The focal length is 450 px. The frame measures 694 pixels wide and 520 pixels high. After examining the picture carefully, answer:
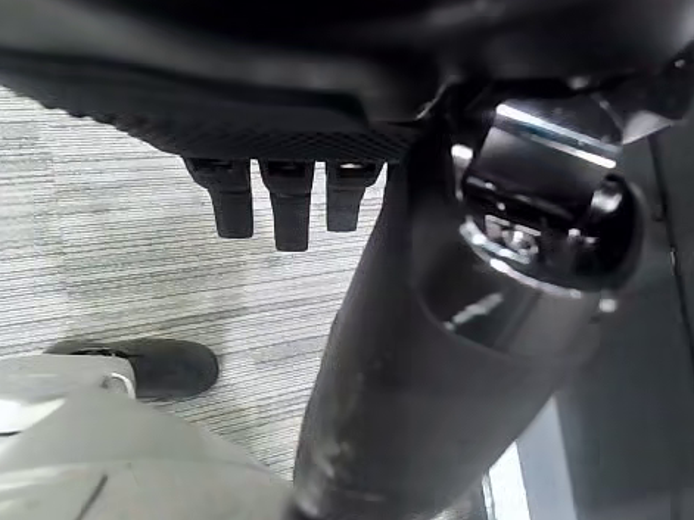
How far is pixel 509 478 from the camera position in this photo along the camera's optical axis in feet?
1.708

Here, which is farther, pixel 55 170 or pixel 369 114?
pixel 55 170

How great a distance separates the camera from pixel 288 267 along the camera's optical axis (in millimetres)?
615

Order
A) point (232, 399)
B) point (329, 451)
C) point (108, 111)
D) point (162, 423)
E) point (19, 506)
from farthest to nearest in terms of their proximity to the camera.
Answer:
point (232, 399)
point (162, 423)
point (19, 506)
point (329, 451)
point (108, 111)

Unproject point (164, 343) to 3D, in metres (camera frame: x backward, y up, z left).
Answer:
(-0.539, -0.100, 0.219)

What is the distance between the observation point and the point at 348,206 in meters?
0.140

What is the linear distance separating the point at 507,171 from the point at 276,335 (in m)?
0.563

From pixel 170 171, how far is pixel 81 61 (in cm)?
56.2

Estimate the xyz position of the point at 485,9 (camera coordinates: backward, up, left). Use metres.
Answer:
(-0.049, 0.028, -0.015)

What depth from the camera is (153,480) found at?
5.39 inches

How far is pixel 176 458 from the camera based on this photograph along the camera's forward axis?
0.155 metres

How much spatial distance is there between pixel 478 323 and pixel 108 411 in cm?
20.3

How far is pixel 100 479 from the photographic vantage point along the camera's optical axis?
5.35 inches

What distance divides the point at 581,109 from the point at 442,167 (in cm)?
2.0

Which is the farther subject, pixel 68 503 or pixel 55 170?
pixel 55 170

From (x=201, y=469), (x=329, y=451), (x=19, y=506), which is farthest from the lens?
(x=201, y=469)

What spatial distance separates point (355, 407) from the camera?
0.088 metres

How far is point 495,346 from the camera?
0.068m

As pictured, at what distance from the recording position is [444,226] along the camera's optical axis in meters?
0.066

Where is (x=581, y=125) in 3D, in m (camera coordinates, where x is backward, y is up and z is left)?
(-0.062, 0.019, -0.032)

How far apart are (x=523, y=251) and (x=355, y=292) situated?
3.3 centimetres

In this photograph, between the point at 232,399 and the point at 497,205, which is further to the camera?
the point at 232,399

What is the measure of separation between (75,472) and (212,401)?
1.502ft
